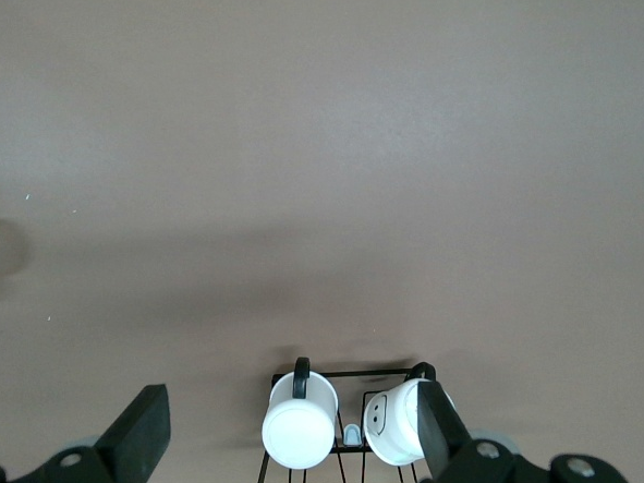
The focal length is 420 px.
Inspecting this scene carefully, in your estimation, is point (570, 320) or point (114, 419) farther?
point (114, 419)

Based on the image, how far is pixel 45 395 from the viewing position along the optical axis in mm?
658

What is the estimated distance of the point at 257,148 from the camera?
0.588 m

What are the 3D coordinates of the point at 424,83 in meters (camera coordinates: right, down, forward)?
(0.138, -0.214, 0.565)

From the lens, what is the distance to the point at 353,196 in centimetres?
59.6

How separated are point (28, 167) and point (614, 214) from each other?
2.752 ft

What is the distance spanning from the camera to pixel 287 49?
56.3 centimetres

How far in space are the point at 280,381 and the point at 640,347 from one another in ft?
1.745

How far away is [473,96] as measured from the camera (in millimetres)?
567

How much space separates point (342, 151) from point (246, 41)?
195 mm

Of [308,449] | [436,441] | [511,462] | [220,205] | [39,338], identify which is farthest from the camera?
[39,338]

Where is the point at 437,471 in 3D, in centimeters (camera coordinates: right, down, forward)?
(3.1, 6.2, 11.4)

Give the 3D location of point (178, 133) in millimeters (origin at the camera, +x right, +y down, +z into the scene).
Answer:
(-201, -151, 587)

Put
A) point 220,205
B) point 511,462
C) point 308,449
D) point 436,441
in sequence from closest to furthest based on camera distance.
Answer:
point 511,462
point 436,441
point 308,449
point 220,205

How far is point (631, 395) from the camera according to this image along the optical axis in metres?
0.635

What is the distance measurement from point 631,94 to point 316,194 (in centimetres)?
44.6

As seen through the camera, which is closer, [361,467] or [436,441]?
[436,441]

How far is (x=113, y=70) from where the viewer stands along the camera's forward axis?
57.4 cm

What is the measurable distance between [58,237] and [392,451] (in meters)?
0.553

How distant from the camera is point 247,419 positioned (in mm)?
657

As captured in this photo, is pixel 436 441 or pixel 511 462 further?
pixel 436 441

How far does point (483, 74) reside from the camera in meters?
0.561

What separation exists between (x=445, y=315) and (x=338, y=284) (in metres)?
0.164
